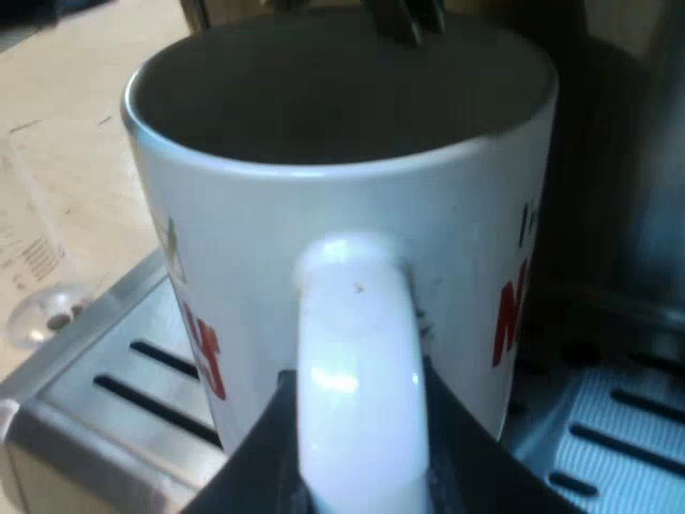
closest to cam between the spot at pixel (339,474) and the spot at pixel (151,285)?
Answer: The spot at pixel (339,474).
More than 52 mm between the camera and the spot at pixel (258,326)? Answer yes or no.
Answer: Yes.
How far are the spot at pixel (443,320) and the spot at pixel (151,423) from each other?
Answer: Around 105 mm.
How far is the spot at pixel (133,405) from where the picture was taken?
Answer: Around 195 mm.
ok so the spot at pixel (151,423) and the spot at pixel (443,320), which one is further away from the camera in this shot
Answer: The spot at pixel (151,423).
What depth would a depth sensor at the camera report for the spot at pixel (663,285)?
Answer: Around 196 mm.
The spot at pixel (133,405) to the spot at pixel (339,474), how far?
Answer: Around 133 mm.
